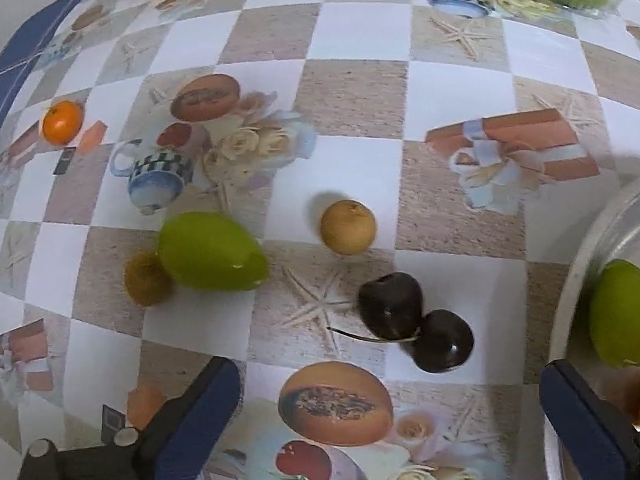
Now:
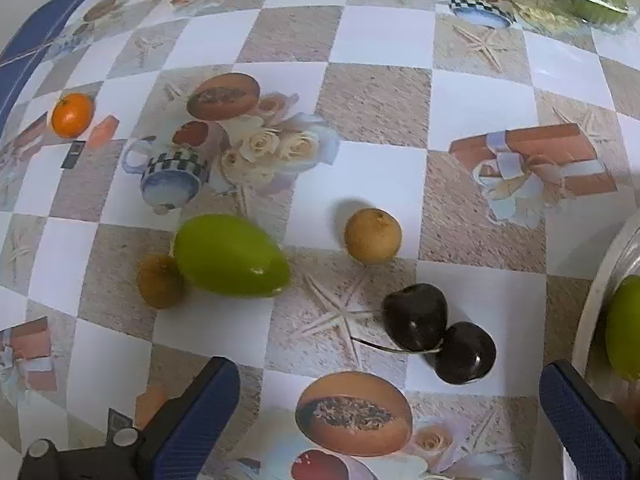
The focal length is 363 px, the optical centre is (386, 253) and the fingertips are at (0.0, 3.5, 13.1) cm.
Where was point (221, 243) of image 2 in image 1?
[203, 239]
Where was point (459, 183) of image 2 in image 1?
[436, 172]
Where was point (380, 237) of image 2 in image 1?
[355, 228]
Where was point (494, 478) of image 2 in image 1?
[478, 468]
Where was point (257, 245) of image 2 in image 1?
[236, 240]
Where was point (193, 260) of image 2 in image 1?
[177, 258]
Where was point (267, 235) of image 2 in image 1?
[246, 230]
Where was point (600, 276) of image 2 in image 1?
[578, 260]
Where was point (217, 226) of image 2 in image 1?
[199, 223]
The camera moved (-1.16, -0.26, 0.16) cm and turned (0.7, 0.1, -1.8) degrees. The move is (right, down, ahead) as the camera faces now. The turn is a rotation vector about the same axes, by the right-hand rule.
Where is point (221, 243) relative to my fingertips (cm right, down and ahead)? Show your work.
In image 1: (203, 239)
Lens distortion: too large to triangulate
Depth ≈ 14.3 cm
Right of the camera ≈ -7.0 cm
Down from the camera ≈ -0.4 cm
Offset = (right, down, depth) - fingertips = (-7.0, -0.4, 14.3) - (0.0, 3.5, 13.1) = (-7.0, -3.9, 1.2) cm
Between the fingers? no
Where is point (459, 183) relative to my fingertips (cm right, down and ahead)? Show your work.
In image 1: (436, 172)
Lens distortion: too large to triangulate
Depth ≈ 18.5 cm
Right of the camera ≈ 3.9 cm
Down from the camera ≈ -3.6 cm
Offset = (right, down, depth) - fingertips = (3.9, -3.6, 18.5) - (0.0, 3.5, 13.1) = (3.9, -7.1, 5.4) cm
Between the fingers? no
